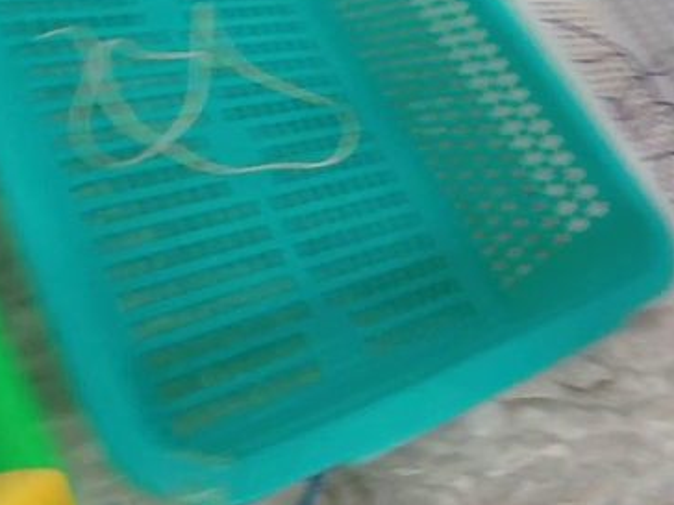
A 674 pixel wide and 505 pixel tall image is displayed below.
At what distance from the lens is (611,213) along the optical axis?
33.7 cm

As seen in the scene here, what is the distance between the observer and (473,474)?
1.136 ft

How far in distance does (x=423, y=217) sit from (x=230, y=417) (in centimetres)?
16.3

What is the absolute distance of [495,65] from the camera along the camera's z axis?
0.38 m

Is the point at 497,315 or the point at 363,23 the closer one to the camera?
the point at 497,315

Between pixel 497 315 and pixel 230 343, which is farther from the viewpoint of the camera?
pixel 497 315

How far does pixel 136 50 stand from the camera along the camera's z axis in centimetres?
40.9

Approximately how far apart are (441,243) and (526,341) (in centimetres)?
15.0

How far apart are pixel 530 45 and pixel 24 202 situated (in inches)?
9.95

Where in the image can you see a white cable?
[189,110]

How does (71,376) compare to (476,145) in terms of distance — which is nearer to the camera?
(71,376)

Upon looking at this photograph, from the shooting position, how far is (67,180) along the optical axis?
35.4cm

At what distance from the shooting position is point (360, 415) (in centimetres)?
22.7

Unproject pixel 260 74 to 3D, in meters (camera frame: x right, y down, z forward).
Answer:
(-0.044, -0.104, 0.432)

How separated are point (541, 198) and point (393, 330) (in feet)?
0.33

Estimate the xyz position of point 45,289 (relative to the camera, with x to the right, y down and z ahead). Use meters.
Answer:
(-0.082, 0.010, 0.216)

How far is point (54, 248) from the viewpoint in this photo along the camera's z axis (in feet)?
0.73

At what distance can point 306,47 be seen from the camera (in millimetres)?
458
